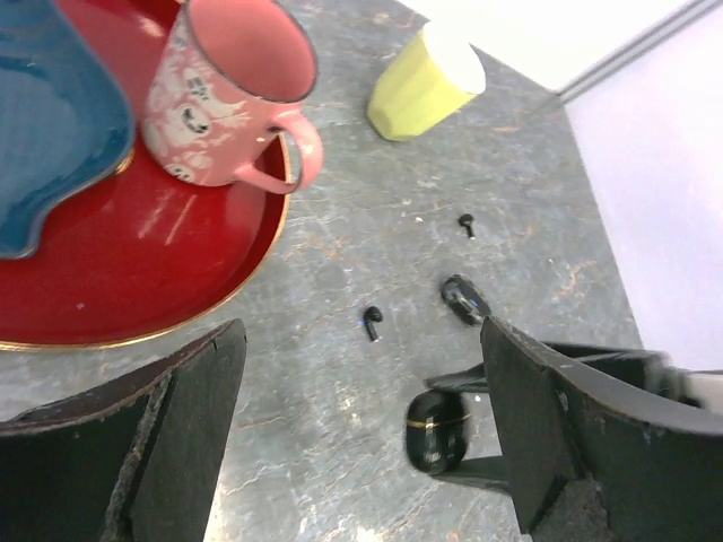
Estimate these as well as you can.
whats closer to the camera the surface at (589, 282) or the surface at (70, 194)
the surface at (70, 194)
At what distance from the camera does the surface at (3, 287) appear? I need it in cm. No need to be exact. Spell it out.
twenty-five centimetres
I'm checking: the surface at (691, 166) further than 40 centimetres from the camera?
yes
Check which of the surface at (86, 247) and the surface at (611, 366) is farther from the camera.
the surface at (86, 247)
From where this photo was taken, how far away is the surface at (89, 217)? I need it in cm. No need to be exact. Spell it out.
twenty-nine centimetres
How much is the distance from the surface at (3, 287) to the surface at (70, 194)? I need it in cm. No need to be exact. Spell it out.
six centimetres
